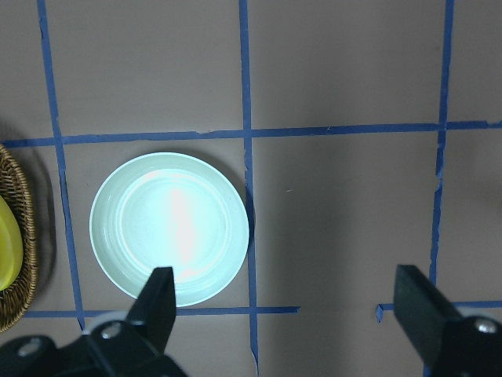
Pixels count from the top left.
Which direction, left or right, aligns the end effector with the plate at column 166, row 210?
left
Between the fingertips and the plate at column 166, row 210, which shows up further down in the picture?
the fingertips
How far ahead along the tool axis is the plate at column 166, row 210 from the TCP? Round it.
approx. 30 centimetres
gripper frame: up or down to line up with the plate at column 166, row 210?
down
